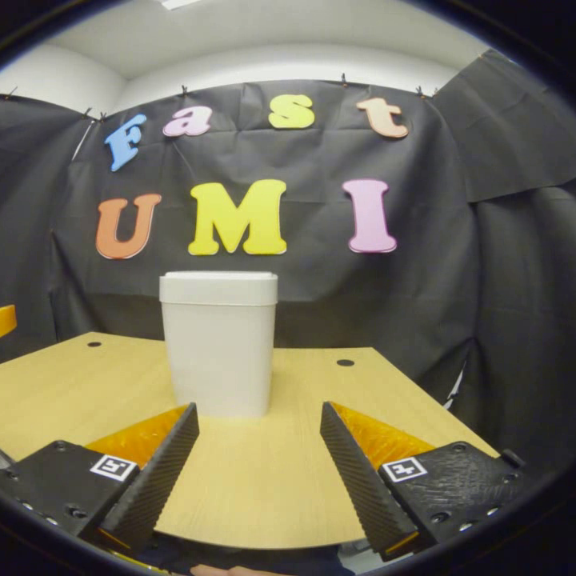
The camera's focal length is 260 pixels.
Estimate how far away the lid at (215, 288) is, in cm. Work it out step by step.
Actual span ≈ 19.4 cm
Edge pixels: (160, 288), (276, 288)
Apparent span = 276 − 160 = 116 px
Distance from the camera = focal length × actual span ÷ apparent span = 260 × 19.4 ÷ 116 = 43.5 cm
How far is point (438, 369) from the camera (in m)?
0.79
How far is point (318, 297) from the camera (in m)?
0.84
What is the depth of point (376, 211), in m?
0.76
